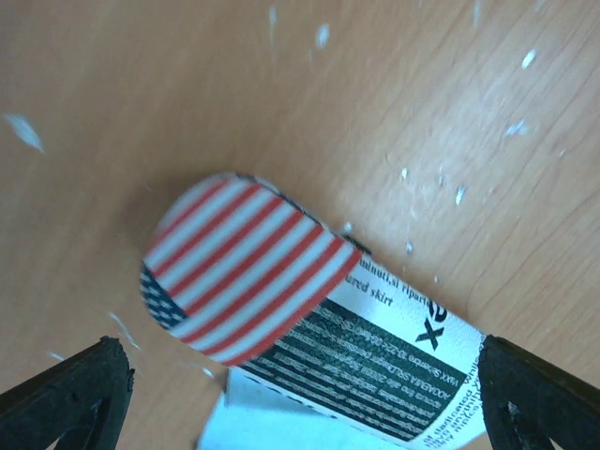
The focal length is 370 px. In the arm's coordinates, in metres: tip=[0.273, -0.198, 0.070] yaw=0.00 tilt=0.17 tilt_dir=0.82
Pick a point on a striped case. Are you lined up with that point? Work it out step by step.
Striped case: at (244, 272)
Spot straight below the gripper: (293, 310)
Gap right in the image: about -0.015 m
Gap up in the image: about 0.014 m
Image right, in the arm's axes = (cos(yaw), sin(yaw)) = (cos(0.00), sin(0.00)) = (1.000, 0.000)
Image up, in the arm's axes = (-sin(yaw), cos(yaw)) = (0.000, 1.000)
Move = gap right * image right + gap up * image up = -0.015 * (1.000, 0.000) + 0.014 * (0.000, 1.000) = (-0.015, 0.014) m
Goal = tip + move = (0.273, -0.198) + (-0.015, 0.014) = (0.258, -0.184) m
Length of the move = sqrt((-0.015)^2 + 0.014^2) = 0.021 m
Lined up (within 0.02 m)? 0.021 >= 0.02, so no
